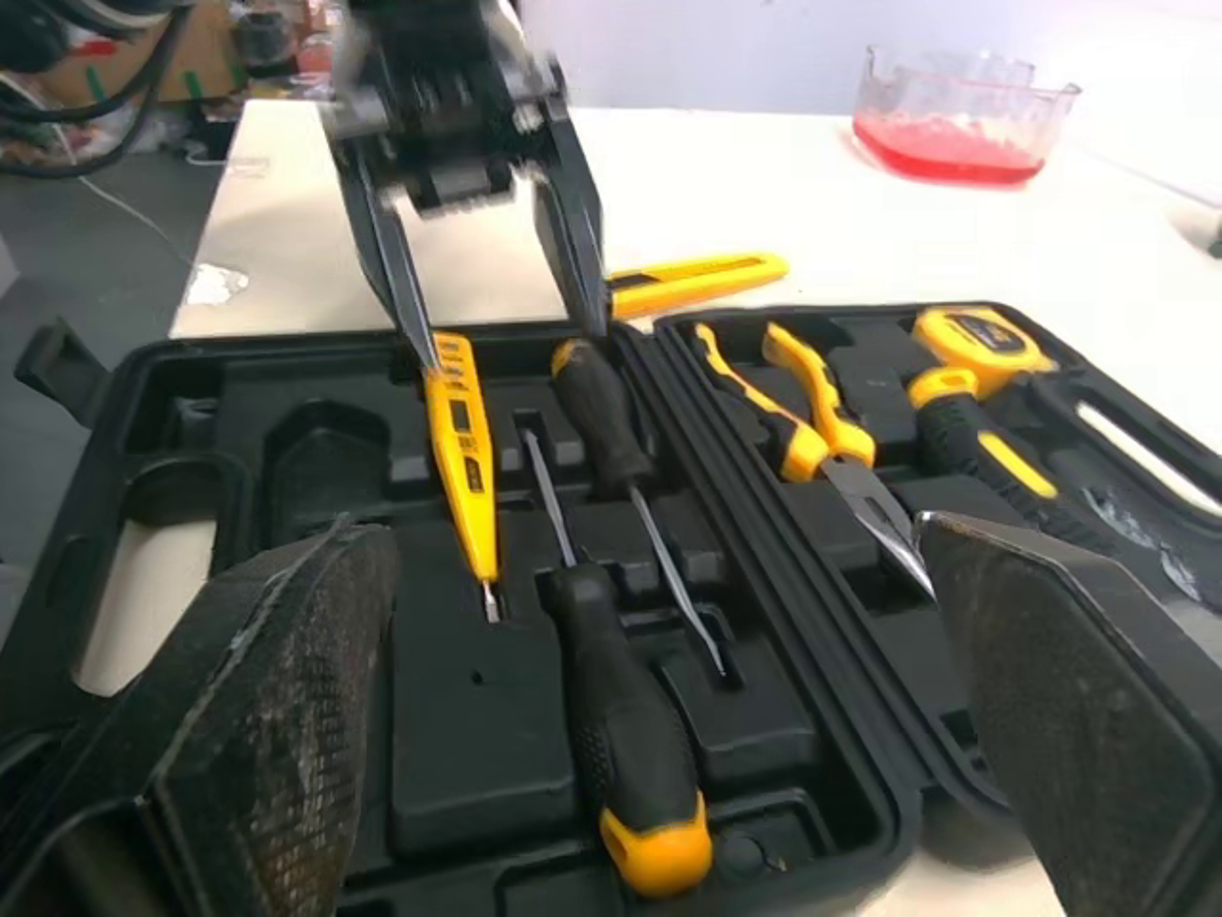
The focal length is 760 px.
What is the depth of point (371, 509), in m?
0.24
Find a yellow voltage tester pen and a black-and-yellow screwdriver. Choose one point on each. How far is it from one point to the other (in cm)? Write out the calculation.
Yellow voltage tester pen: pixel (461, 434), depth ≈ 24.6 cm
Black-and-yellow screwdriver: pixel (631, 740), depth ≈ 16.4 cm
Difference across the image ≈ 8.7 cm
Depth difference = 24.6 - 16.4 = 8.2 cm
Straight-line distance = √(difference across the image² + depth difference²) = √(8.7² + 8.2²) = 12.0 cm
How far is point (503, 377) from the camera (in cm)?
30.0
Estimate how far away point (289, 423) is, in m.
0.26
